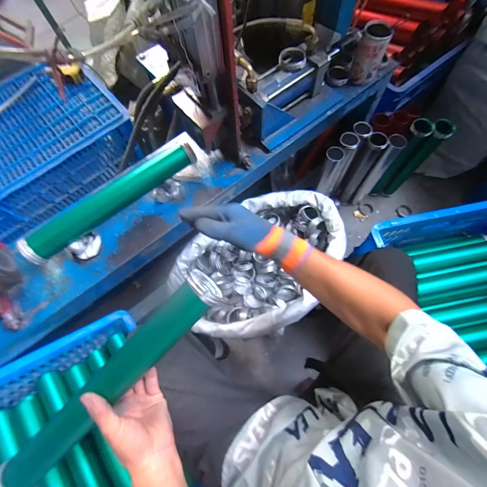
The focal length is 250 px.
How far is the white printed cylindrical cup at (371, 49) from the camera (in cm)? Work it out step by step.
Edges: (382, 21), (356, 85)
True size ≈ 16.3 cm
Apparent size = √((382 − 356)² + (85 − 21)²) = 69 px
Depth = focal length × true size / apparent size = 250 × 16.3 / 69 = 59.1 cm
